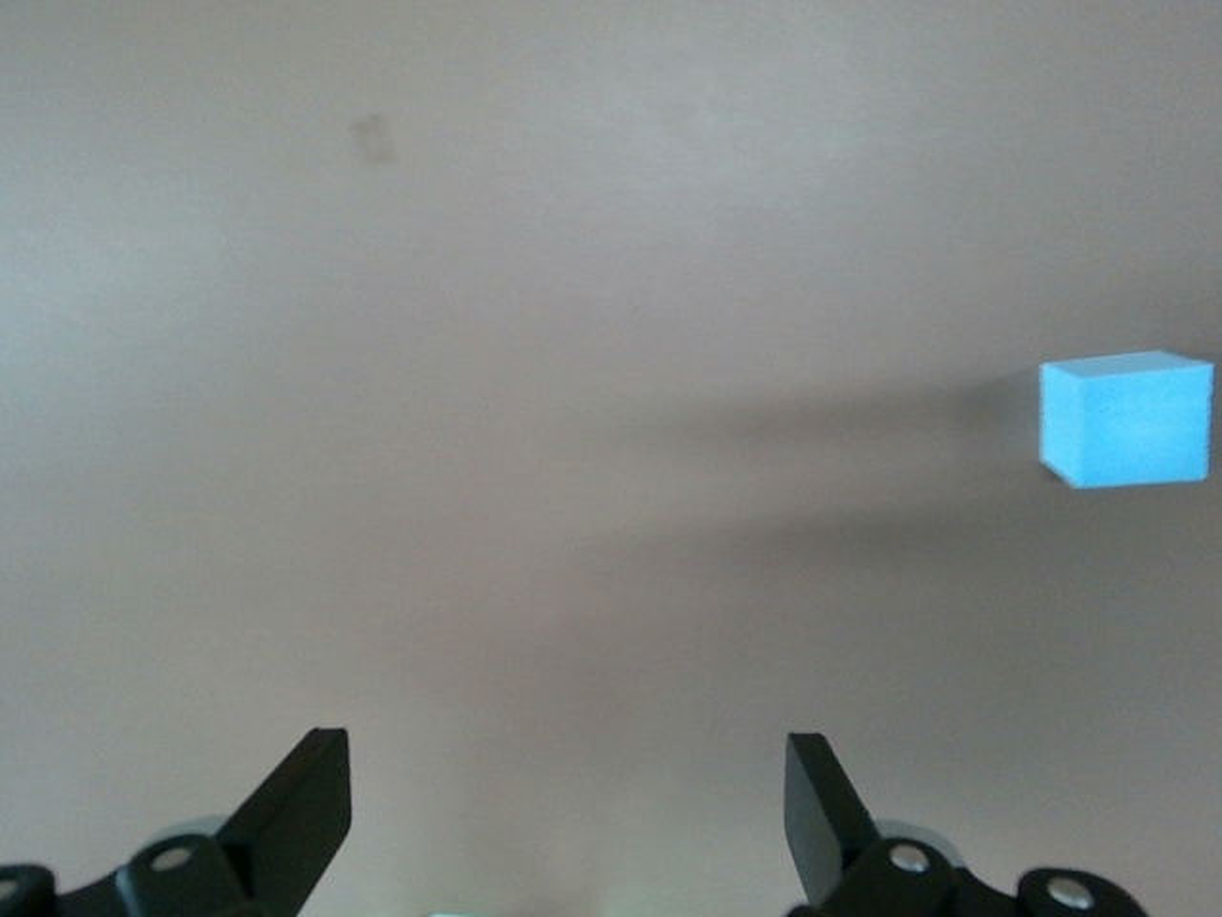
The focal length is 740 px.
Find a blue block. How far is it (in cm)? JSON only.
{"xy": [1127, 415], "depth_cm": 37.8}
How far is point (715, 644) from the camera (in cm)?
52.5
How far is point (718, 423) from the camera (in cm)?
47.9
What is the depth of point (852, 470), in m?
0.468
